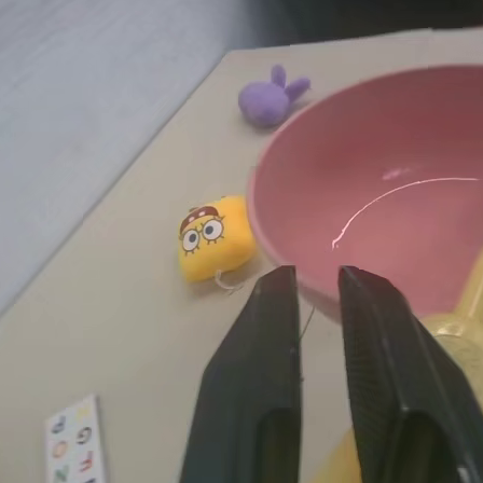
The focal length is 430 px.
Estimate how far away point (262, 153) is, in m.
0.191
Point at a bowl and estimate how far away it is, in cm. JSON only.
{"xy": [413, 168], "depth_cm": 22.0}
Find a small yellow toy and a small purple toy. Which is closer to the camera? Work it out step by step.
Small yellow toy: at (217, 242), depth ~ 36.6 cm
Small purple toy: at (264, 101), depth ~ 53.7 cm
Comparison: 36.6 < 53.7
Closer to the camera: small yellow toy
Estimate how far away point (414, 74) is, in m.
0.205
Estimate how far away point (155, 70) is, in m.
0.648
